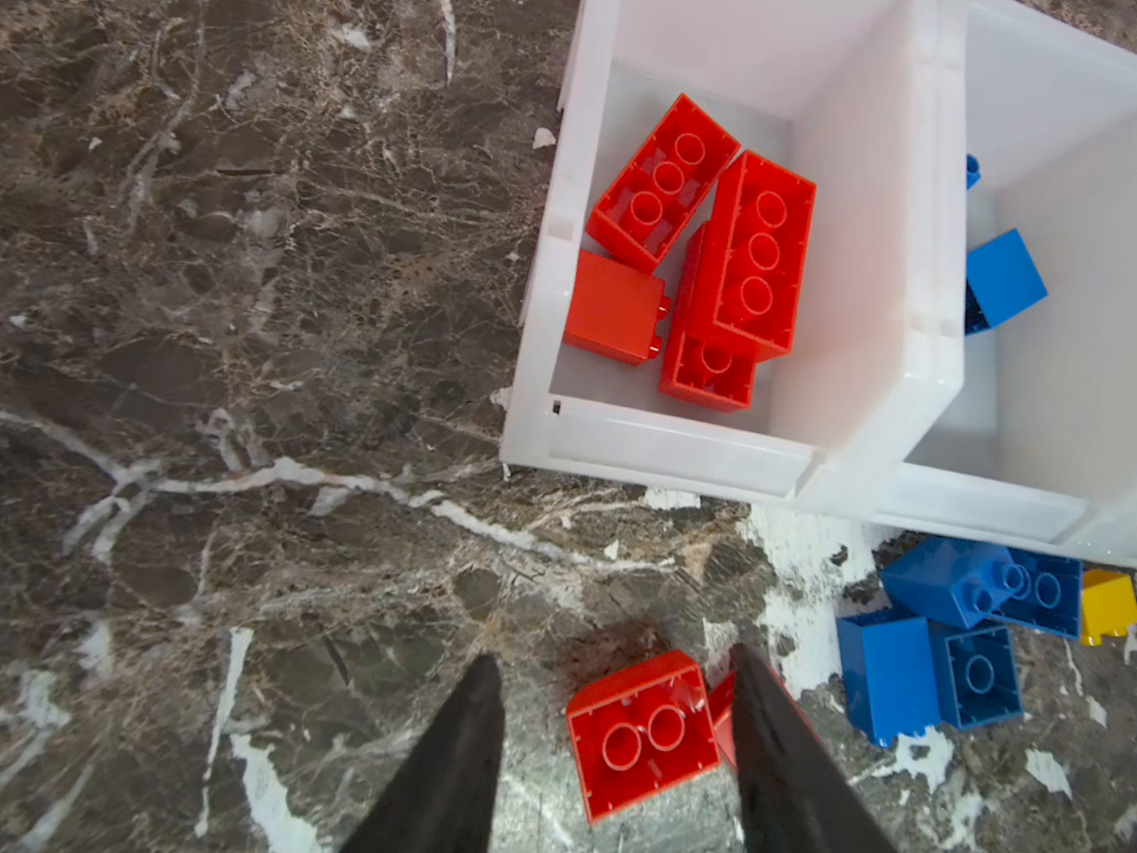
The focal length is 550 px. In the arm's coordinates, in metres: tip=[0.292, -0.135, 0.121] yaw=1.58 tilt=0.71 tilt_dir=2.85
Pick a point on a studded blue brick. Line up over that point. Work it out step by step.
Studded blue brick: at (888, 651)
Where the gripper would land: (531, 588)
Error right in the image ≈ 0.139 m
Error up in the image ≈ -0.026 m
Image right, in the arm's axes = (cos(yaw), sin(yaw)) = (cos(1.58), sin(1.58)) = (-0.009, 1.000)
Image up, in the arm's axes = (-sin(yaw), cos(yaw)) = (-1.000, -0.009)
Move = error right * image right + error up * image up = 0.139 * (-0.009, 1.000) + (-0.026) * (-1.000, -0.009) = (0.025, 0.139) m
Goal = tip + move = (0.292, -0.135) + (0.025, 0.139) = (0.317, 0.004) m
Distance to move = sqrt(0.025^2 + 0.139^2) = 0.141 m
Lined up to begin with (within 0.02 m)? 0.141 >= 0.02, so no
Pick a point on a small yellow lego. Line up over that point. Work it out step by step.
Small yellow lego: at (1110, 610)
Where the gripper would land: (531, 588)
Error right in the image ≈ 0.257 m
Error up in the image ≈ -0.017 m
Image right, in the arm's axes = (cos(yaw), sin(yaw)) = (cos(1.58), sin(1.58)) = (-0.009, 1.000)
Image up, in the arm's axes = (-sin(yaw), cos(yaw)) = (-1.000, -0.009)
Move = error right * image right + error up * image up = 0.257 * (-0.009, 1.000) + (-0.017) * (-1.000, -0.009) = (0.015, 0.257) m
Goal = tip + move = (0.292, -0.135) + (0.015, 0.257) = (0.307, 0.122) m
Distance to move = sqrt(0.015^2 + 0.257^2) = 0.257 m
Lined up to begin with (within 0.02 m)? 0.257 >= 0.02, so no
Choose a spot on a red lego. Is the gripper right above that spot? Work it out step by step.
Red lego: at (643, 213)
Where the gripper would land: (531, 588)
Error right in the image ≈ 0.039 m
Error up in the image ≈ 0.134 m
Image right, in the arm's axes = (cos(yaw), sin(yaw)) = (cos(1.58), sin(1.58)) = (-0.009, 1.000)
Image up, in the arm's axes = (-sin(yaw), cos(yaw)) = (-1.000, -0.009)
Move = error right * image right + error up * image up = 0.039 * (-0.009, 1.000) + 0.134 * (-1.000, -0.009) = (-0.134, 0.038) m
Goal = tip + move = (0.292, -0.135) + (-0.134, 0.038) = (0.158, -0.097) m
Distance to move = sqrt((-0.134)^2 + 0.038^2) = 0.139 m
Lined up (within 0.02 m)? 0.139 >= 0.02, so no
